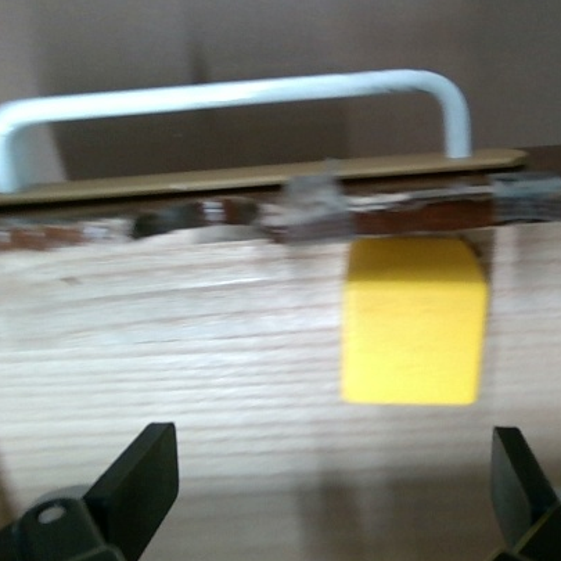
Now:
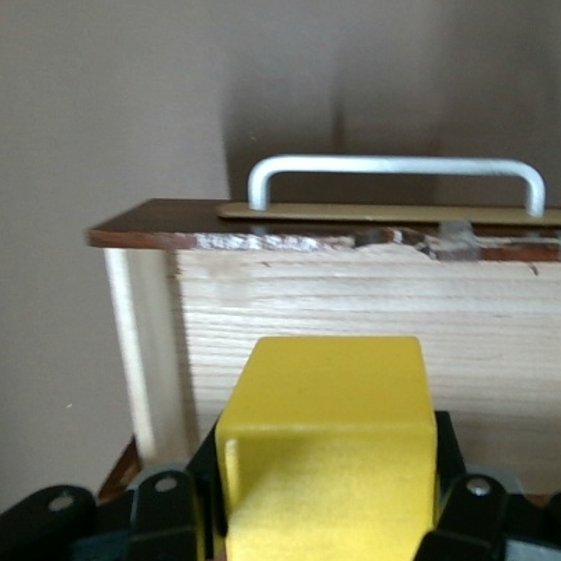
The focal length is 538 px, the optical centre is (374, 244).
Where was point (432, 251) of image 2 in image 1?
[274, 228]
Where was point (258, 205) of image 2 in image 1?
[1, 185]
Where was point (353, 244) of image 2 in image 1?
[133, 229]
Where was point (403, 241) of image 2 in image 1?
[228, 218]
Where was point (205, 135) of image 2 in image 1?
hidden
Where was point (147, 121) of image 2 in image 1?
out of view
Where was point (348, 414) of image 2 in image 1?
out of view
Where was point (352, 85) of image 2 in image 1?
[210, 19]
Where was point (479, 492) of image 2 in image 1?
on the gripper
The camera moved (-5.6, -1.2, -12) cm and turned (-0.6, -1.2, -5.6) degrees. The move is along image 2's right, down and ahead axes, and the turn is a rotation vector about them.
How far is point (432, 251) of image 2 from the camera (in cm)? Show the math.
In image 1: (274, 228)
Lens distortion: small
With the camera's turn undone = (274, 228) rotated by (0.6, 1.2, 5.6) degrees = (288, 213)
Shift in x = 288 - 432 = -144 px
Pixels from centre = 288 - 374 = -86 px
Depth = (focal length * move right - pixels from centre * move ahead) / shift = (538 * (-5.6) - (-86) * (-12)) / (-144) = (-3012.8 - 1032) / (-144) = -4044.8 / (-144) = 28.1 cm
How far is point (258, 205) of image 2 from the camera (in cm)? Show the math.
In image 1: (1, 185)
Lens distortion: small
With the camera's turn undone = (1, 185) rotated by (0.6, 1.2, 5.6) degrees = (25, 145)
Shift in x = 25 - 258 = -233 px
Pixels from centre = 25 - 374 = -349 px
Depth = (focal length * move right - pixels from centre * move ahead) / shift = (538 * (-5.6) - (-349) * (-12)) / (-233) = (-3012.8 - 4188) / (-233) = -7200.8 / (-233) = 30.9 cm
